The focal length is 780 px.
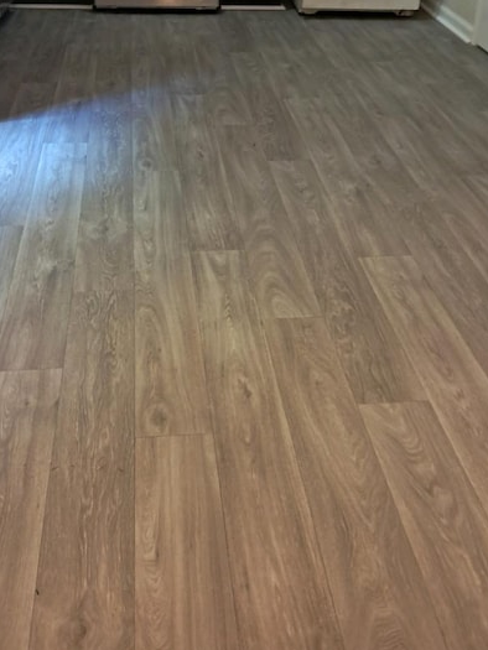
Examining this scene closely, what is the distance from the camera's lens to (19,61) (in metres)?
3.87

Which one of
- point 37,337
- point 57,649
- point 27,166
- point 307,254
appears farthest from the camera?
point 27,166

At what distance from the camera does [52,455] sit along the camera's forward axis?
5.12 feet

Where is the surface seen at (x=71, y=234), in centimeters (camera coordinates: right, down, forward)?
(-53, -28, 238)

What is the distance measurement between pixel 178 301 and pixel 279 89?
1.85 metres

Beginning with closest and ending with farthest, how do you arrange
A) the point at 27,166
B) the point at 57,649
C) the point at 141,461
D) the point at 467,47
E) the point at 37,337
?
the point at 57,649 < the point at 141,461 < the point at 37,337 < the point at 27,166 < the point at 467,47

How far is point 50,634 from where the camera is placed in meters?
1.22

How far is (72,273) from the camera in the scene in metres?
2.19

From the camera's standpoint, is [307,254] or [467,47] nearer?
[307,254]

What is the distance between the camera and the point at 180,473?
1.53 meters

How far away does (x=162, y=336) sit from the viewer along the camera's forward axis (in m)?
1.93

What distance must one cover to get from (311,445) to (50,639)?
2.15 ft

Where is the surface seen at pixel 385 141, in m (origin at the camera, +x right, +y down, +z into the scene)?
(0.55, -0.71, 3.11)

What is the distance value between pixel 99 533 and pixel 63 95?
2553 mm

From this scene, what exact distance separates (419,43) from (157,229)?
2576mm

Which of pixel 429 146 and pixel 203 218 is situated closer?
pixel 203 218

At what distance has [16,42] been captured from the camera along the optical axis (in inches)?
163

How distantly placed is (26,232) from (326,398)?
1.16 m

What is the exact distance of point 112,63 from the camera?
389 cm

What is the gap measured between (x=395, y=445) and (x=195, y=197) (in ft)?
4.23

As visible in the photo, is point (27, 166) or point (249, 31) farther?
point (249, 31)

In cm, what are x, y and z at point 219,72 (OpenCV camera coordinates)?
(-12, -121, 379)

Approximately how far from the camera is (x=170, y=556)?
1357 millimetres
